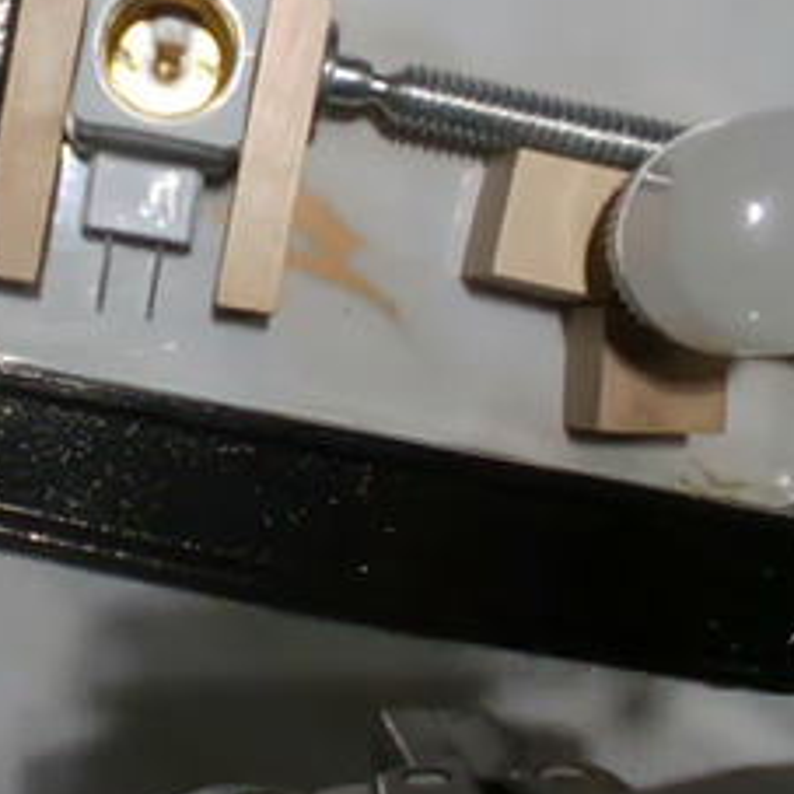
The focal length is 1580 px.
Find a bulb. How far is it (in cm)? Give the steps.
Location: (760, 222)
Edge pixels: (759, 113), (759, 355)
Span in pixels = 355 - 113 = 242 px
True span: about 4.8 cm
Depth = focal length * true span / span in pixels = 1580 * 4.8 / 242 = 31.3 cm
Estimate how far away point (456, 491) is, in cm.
38.3
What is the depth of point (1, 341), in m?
0.389
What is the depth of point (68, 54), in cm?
36.1
